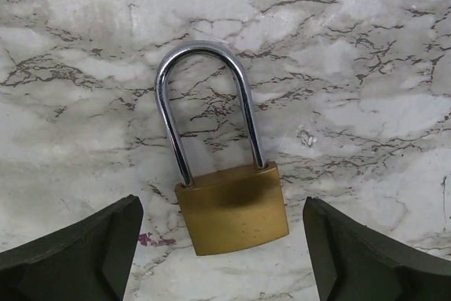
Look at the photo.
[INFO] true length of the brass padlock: 11.6 cm
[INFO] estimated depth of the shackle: 14.9 cm
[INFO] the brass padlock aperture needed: 4.7 cm
